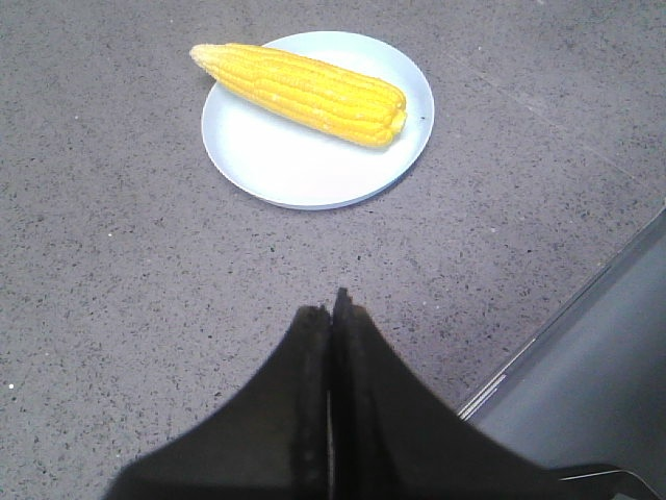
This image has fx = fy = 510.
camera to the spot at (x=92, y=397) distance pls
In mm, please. 315 mm.
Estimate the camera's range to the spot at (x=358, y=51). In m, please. 0.445 m.
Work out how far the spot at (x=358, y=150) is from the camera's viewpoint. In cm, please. 39.7 cm.
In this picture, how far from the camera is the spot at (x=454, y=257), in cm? 34.8 cm.
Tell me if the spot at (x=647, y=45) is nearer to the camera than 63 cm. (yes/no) Yes.
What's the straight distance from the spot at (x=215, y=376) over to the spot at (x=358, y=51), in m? 0.292 m.
